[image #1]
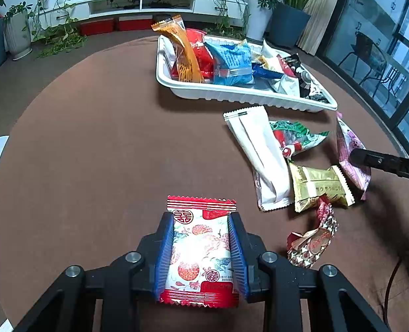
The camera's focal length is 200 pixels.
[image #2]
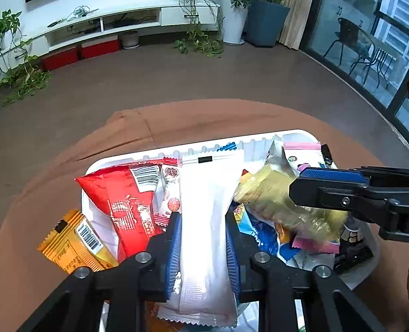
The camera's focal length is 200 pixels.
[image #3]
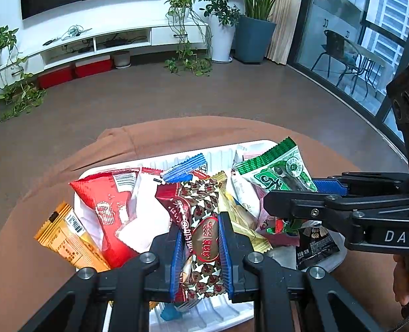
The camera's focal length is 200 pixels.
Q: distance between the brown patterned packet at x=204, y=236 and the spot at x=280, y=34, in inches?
Roughly 114.9 inches.
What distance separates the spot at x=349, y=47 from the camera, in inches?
Approximately 75.4 inches.
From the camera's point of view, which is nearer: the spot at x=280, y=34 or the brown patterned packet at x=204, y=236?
The brown patterned packet at x=204, y=236, by the look of it.
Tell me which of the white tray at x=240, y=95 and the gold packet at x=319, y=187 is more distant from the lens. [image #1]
The white tray is further.
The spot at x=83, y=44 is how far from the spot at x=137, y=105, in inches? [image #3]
My estimate is 44.3 inches.
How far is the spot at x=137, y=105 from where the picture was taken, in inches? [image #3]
Estimated at 54.2 inches.
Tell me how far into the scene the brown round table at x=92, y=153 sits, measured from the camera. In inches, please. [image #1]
Around 7.6 inches.
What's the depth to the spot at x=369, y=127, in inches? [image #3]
71.0 inches, roughly.
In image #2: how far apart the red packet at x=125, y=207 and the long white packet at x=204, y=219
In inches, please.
It's about 3.0 inches.
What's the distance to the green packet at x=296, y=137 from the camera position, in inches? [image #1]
Around 8.8 inches.
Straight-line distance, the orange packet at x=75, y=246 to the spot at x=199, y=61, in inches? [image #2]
69.1 inches
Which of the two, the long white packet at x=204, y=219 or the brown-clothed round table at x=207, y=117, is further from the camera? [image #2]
The brown-clothed round table.
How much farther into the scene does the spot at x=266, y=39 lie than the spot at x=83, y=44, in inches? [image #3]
My estimate is 22.0 inches.
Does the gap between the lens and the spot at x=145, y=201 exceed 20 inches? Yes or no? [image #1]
no
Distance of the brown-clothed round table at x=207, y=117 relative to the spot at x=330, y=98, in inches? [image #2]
Estimated: 71.2 inches.
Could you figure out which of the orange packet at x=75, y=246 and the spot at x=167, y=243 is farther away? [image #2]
Looks like the orange packet at x=75, y=246.
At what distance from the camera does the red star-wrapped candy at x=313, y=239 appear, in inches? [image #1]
Estimated at 6.0 inches.
